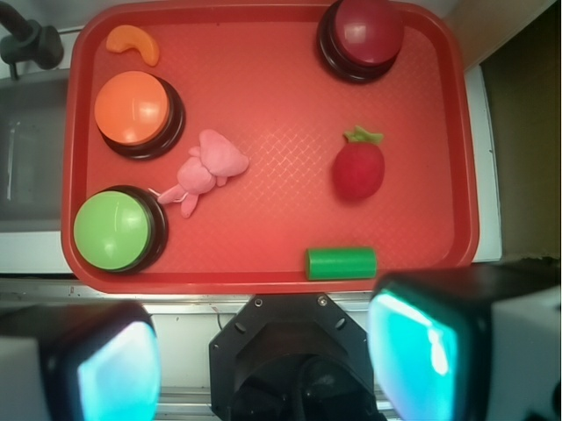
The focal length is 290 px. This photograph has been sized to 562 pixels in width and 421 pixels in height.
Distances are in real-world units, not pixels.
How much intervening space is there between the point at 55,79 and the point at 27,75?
0.128 feet

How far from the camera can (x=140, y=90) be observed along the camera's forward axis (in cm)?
26.1

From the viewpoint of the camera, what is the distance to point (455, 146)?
29.5cm

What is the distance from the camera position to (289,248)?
0.950ft

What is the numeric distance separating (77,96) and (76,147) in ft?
0.188

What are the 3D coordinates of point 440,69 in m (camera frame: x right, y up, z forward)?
(0.192, 0.161, 0.306)

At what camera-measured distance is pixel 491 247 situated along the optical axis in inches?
11.71

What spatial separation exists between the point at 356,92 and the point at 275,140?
10.2 cm

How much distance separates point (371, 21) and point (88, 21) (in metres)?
0.312

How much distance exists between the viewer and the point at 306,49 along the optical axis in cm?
30.5

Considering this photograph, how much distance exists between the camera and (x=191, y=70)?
300 mm

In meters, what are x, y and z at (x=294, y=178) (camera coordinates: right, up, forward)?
(0.028, 0.037, 0.294)

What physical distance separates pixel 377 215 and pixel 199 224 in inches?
7.07

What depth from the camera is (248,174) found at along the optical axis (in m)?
0.293

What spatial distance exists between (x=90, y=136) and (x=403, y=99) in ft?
1.097

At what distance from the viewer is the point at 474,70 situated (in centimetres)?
31.0

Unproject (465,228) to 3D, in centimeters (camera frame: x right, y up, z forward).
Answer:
(20.3, -1.4, 28.6)

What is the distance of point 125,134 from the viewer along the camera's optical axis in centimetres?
26.0
